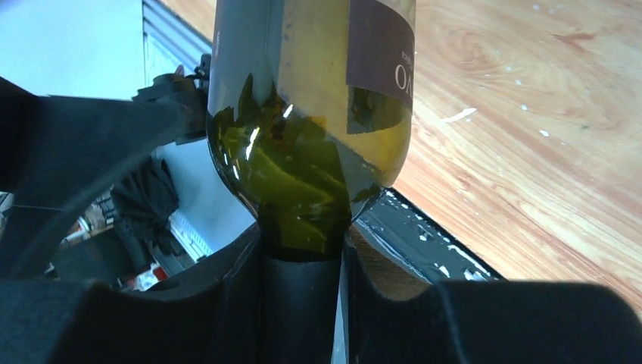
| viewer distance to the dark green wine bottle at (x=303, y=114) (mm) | 91 |
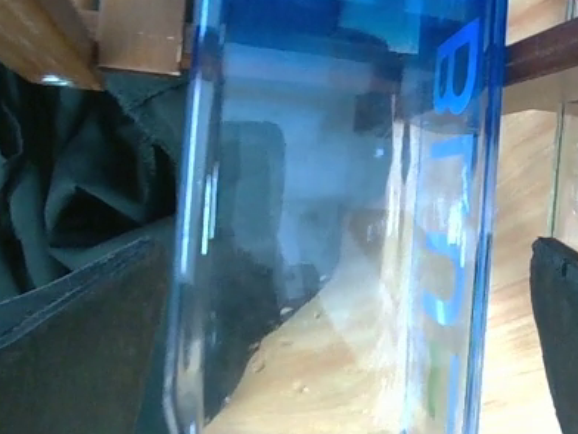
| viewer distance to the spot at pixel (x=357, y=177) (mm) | 123 |
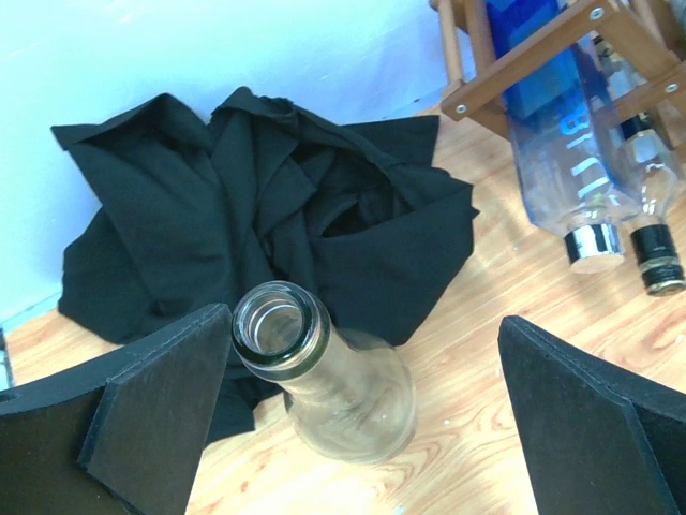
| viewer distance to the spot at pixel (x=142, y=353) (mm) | 103 |
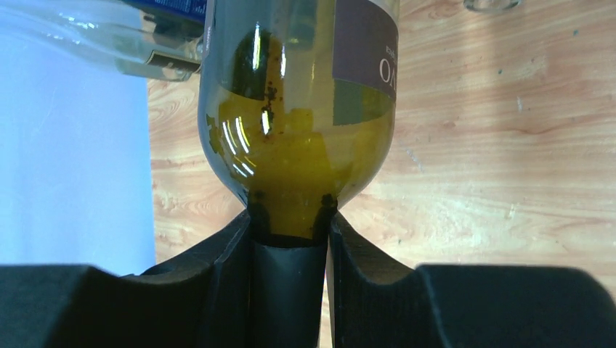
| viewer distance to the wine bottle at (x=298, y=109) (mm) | 92 |
